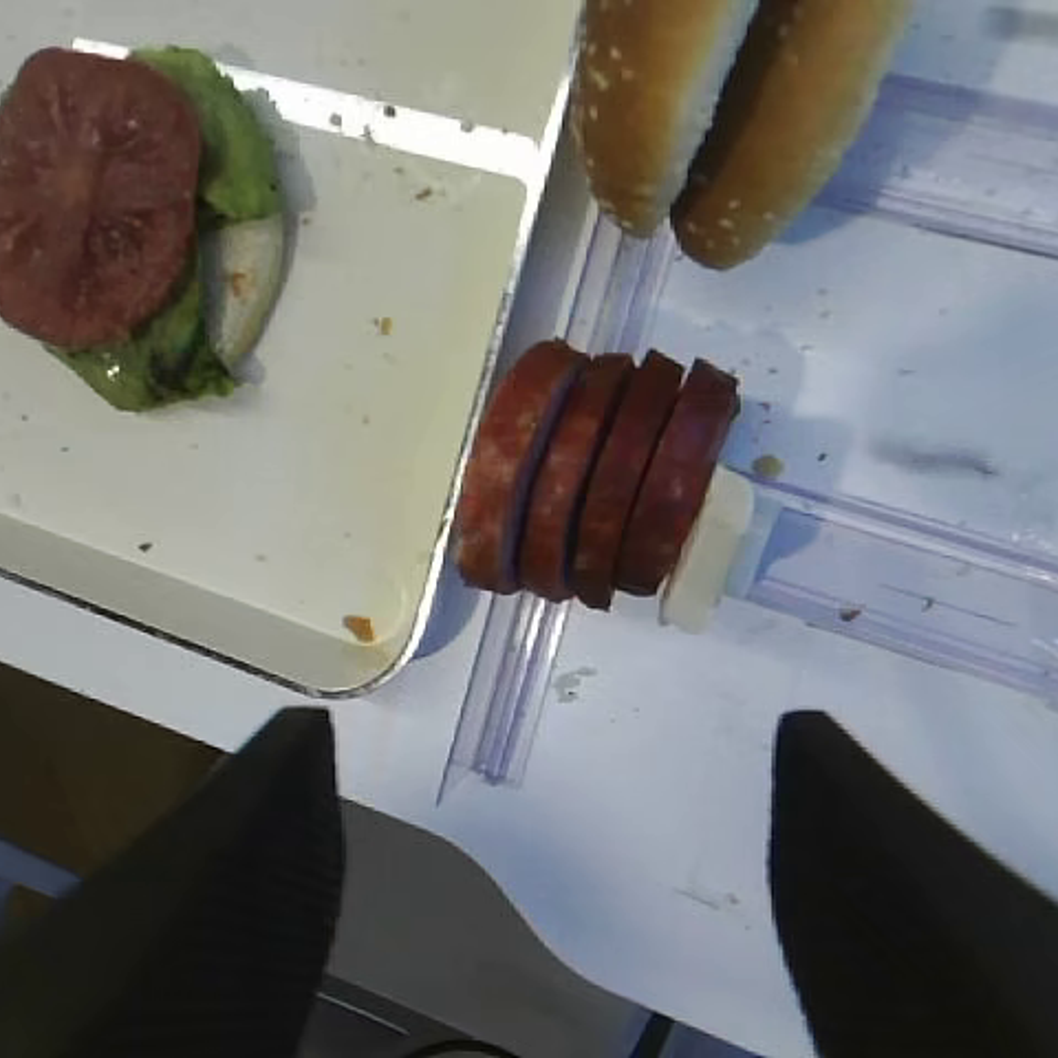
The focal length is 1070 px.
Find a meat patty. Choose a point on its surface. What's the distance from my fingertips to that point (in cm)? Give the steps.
Where the fingertips would meet: pixel (555, 793), depth ~ 11.9 cm
Meat patty: pixel (89, 177), depth ~ 30.2 cm
Ahead = object depth - fingertip depth = 30.2 - 11.9 = 18.3 cm
Right of the fingertips ~ -13.0 cm
Down from the fingertips ~ -12.2 cm
Straight-line distance = sqrt(ahead**2 + right**2 + down**2) = sqrt(18.3**2 + (-13.0)**2 + (-12.2)**2) = 25.5 cm
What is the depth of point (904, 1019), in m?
0.081
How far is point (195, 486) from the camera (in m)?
0.340
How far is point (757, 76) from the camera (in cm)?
21.0
